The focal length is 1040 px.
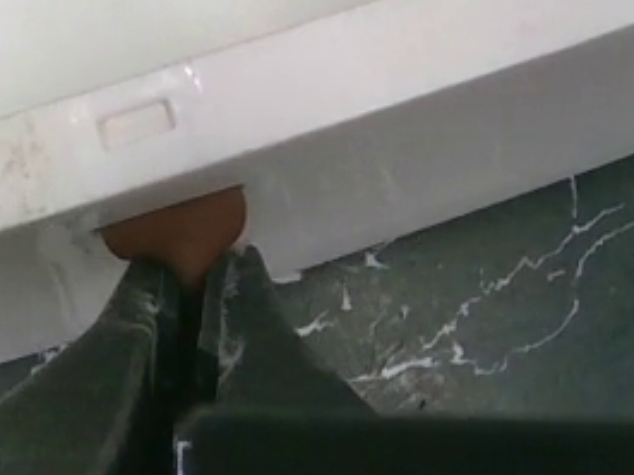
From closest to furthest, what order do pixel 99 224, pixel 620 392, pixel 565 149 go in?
pixel 99 224
pixel 565 149
pixel 620 392

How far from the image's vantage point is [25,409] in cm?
8.6

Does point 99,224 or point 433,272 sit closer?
point 99,224

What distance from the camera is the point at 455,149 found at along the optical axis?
0.161 meters

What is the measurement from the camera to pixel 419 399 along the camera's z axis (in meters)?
0.236

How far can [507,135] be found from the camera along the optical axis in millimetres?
166

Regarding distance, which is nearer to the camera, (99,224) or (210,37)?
(99,224)

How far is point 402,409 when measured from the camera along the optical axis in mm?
236

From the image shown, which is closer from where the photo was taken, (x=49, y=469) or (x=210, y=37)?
(x=49, y=469)

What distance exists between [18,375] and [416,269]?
0.092m

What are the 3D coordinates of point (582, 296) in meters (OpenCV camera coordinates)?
(0.059, 0.013, 0.240)

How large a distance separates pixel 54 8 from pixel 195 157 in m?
0.110

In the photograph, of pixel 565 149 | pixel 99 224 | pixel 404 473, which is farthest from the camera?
pixel 565 149

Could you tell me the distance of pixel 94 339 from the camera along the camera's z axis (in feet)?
0.338

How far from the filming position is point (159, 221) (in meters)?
0.135

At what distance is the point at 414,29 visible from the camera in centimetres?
12.5

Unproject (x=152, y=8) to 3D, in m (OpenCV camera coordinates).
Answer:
(-0.035, -0.049, 0.216)

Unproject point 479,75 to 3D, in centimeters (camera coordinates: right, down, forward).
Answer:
(1.9, -2.0, 12.5)

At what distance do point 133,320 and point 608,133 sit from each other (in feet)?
0.386

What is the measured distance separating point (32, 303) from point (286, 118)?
67 mm

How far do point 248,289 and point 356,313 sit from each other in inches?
4.58

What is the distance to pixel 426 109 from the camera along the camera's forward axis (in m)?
0.131

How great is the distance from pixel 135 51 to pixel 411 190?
0.230 feet
